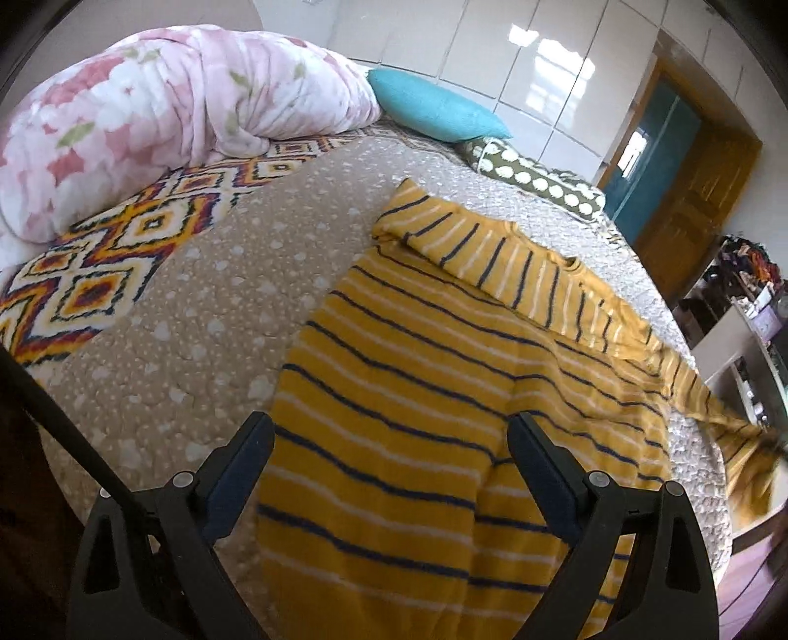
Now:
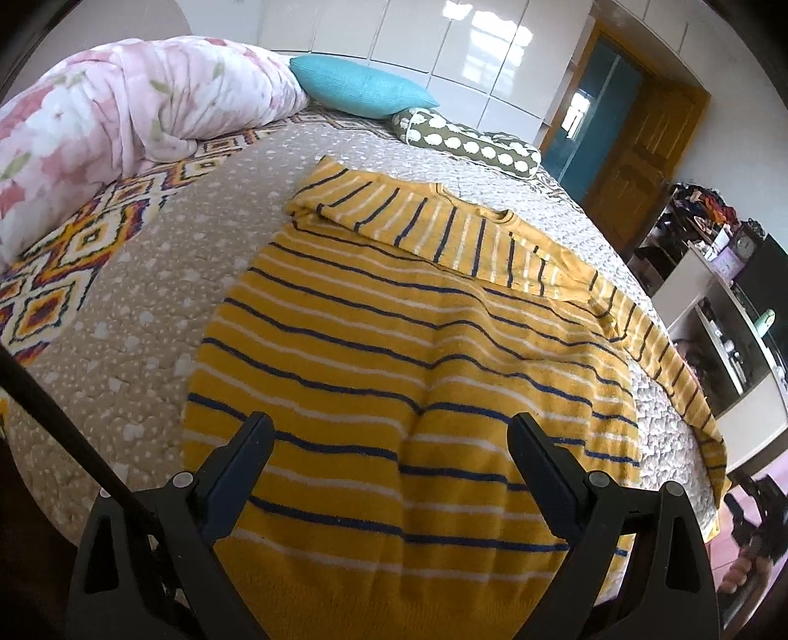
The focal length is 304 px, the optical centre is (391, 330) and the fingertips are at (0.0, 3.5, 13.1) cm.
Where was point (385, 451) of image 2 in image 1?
[465, 501]
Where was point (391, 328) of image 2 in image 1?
[473, 375]
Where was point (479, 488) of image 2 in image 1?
[541, 540]
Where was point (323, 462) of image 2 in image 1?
[407, 507]
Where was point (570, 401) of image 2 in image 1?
[621, 462]
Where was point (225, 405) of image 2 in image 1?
[313, 443]
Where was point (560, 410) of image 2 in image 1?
[612, 470]
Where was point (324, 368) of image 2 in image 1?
[409, 411]
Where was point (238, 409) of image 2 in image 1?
[325, 448]
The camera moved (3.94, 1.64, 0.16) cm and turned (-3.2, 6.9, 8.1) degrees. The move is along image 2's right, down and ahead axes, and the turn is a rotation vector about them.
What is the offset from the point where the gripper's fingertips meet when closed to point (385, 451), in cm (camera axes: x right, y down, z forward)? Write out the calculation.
Same point in image 1: (465, 501)
Lens distortion: too large to triangulate
Estimated depth ≈ 15.7 cm
Right of the camera ≈ -0.3 cm
Down from the camera ≈ 6.6 cm
From the fingertips = (right, down, depth) - fingertips = (-0.3, 6.6, 15.7) - (0.0, 3.5, 13.1) = (-0.3, 3.1, 2.6) cm
Is that point where the fingertips would close? no
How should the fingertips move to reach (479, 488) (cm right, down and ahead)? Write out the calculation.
Same point in image 1: (541, 540)
Lens distortion: too large to triangulate
Estimated depth ≈ 15.3 cm
Right of the camera ≈ 5.1 cm
Down from the camera ≈ 9.1 cm
From the fingertips = (right, down, depth) - fingertips = (5.1, 9.1, 15.3) - (0.0, 3.5, 13.1) = (5.1, 5.6, 2.2) cm
Is that point where the fingertips would close? no
